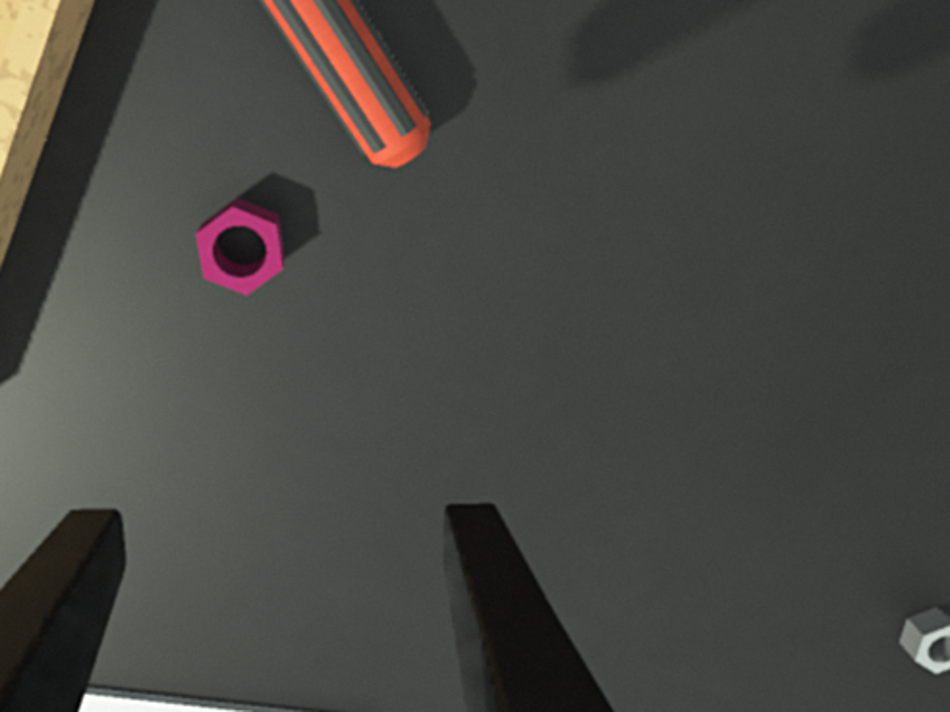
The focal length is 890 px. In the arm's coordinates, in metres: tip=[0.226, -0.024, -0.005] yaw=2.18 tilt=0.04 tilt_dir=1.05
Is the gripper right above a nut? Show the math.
Nut: at (228, 269)
Spot straight below the gripper: (302, 314)
Gap right in the image ~ -0.014 m
Gap up in the image ~ 0.012 m
Image right, in the arm's axes = (cos(yaw), sin(yaw)) = (cos(2.18), sin(2.18)) = (-0.572, 0.820)
Image up, in the arm's axes = (-sin(yaw), cos(yaw)) = (-0.820, -0.572)
Move = gap right * image right + gap up * image up = -0.014 * (-0.572, 0.820) + 0.012 * (-0.820, -0.572) = (-0.002, -0.018) m
Goal = tip + move = (0.226, -0.024) + (-0.002, -0.018) = (0.224, -0.042) m
Distance to move = sqrt((-0.002)**2 + (-0.018)**2) = 0.018 m
Lined up (within 0.02 m)? 0.018 < 0.02, so yes
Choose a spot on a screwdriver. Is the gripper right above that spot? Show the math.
Screwdriver: at (321, 20)
Spot straight below the gripper: (302, 314)
Gap right in the image ~ 0.006 m
Gap up in the image ~ 0.061 m
Image right, in the arm's axes = (cos(yaw), sin(yaw)) = (cos(2.18), sin(2.18)) = (-0.572, 0.820)
Image up, in the arm's axes = (-sin(yaw), cos(yaw)) = (-0.820, -0.572)
Move = gap right * image right + gap up * image up = 0.006 * (-0.572, 0.820) + 0.061 * (-0.820, -0.572) = (-0.053, -0.030) m
Goal = tip + move = (0.226, -0.024) + (-0.053, -0.030) = (0.173, -0.054) m
Distance to move = sqrt((-0.053)**2 + (-0.030)**2) = 0.061 m
Lined up (within 0.02 m)? 0.061 >= 0.02, so no
